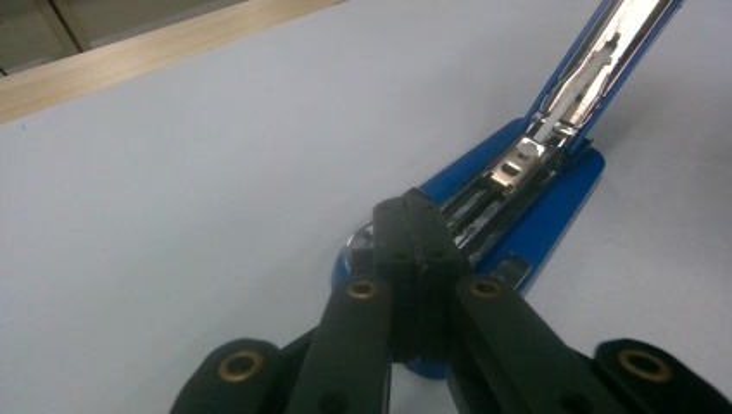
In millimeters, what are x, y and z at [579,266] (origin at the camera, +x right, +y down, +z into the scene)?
(83, 23, 145)

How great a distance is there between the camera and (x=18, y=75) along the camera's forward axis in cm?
26.2

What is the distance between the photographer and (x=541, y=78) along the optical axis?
0.759 feet

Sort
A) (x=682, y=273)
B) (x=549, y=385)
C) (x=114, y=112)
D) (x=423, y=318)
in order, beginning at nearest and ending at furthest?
(x=549, y=385) → (x=423, y=318) → (x=682, y=273) → (x=114, y=112)

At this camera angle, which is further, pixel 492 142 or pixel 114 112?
pixel 114 112

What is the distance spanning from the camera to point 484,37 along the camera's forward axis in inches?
10.40

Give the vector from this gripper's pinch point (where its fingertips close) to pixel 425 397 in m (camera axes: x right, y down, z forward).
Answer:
(0.009, 0.051, 0.001)

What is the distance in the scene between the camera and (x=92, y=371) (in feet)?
0.386

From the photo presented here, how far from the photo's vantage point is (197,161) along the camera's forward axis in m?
0.179

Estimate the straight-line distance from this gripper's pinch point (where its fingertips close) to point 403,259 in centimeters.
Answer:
3.2

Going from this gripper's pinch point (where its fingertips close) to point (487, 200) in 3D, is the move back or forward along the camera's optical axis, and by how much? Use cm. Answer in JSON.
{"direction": "forward", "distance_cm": 1.8}

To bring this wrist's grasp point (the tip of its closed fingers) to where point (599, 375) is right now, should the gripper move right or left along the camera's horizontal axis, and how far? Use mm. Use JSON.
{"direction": "right", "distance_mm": 27}

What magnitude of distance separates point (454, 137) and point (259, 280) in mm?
120

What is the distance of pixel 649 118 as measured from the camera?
0.680 ft

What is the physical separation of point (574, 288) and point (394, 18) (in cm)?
23.0

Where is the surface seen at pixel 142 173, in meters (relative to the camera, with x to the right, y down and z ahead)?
(-0.104, -0.016, 0.174)

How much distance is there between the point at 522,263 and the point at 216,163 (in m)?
0.141

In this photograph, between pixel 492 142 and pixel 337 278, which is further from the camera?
pixel 492 142

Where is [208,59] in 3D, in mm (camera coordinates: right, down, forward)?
(-101, -95, 238)

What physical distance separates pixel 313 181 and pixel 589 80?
12.3 centimetres

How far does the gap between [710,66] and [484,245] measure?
248mm

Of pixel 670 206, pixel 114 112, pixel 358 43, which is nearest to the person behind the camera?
pixel 670 206

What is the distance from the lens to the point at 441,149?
188mm

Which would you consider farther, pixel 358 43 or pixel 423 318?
pixel 358 43

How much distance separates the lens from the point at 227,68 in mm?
232

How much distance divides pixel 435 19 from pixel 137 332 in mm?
272

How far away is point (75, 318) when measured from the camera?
0.422ft
